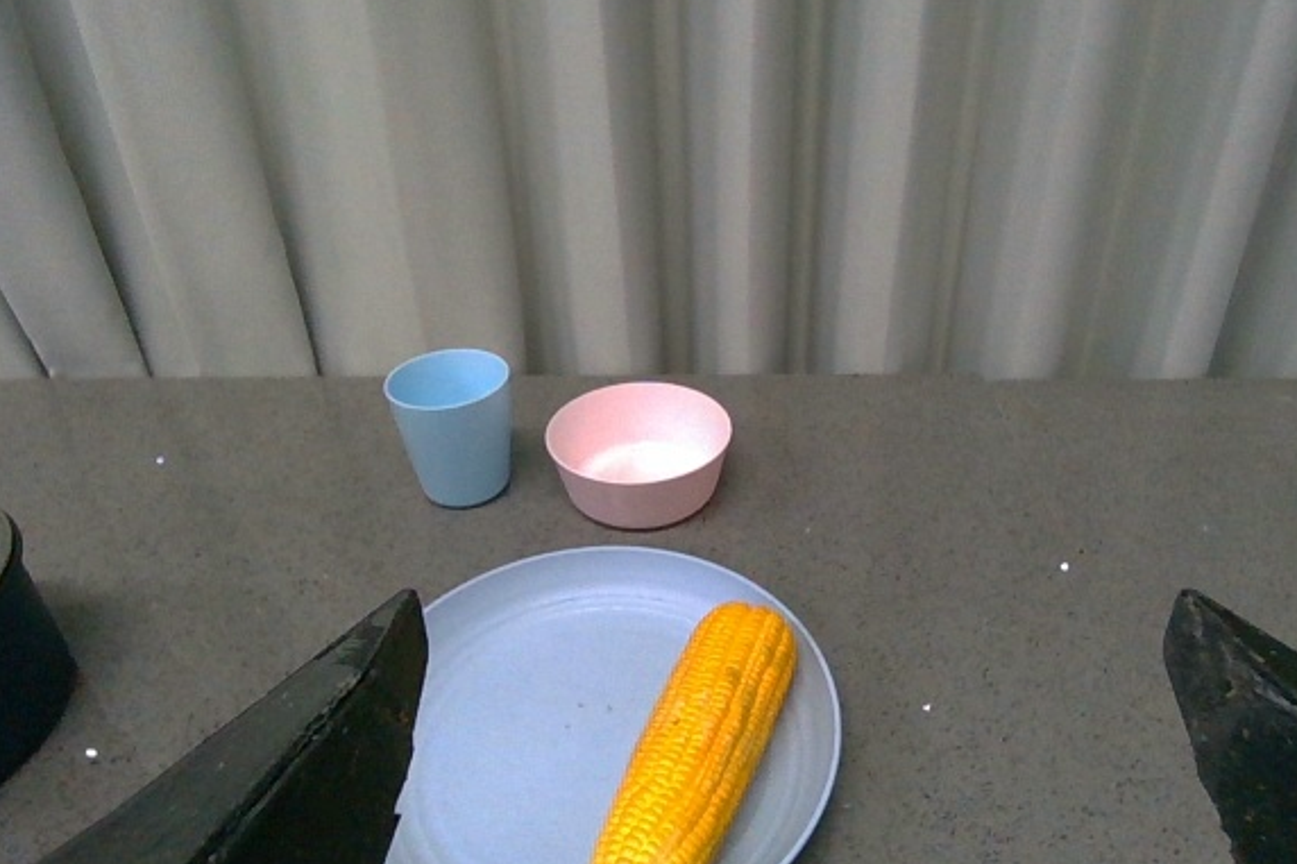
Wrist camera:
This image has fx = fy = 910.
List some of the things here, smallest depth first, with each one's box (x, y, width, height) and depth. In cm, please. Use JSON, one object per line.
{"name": "blue cup", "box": [383, 349, 129, 159], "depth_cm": 53.7}
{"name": "pink bowl", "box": [546, 381, 186, 150], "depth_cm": 62.8}

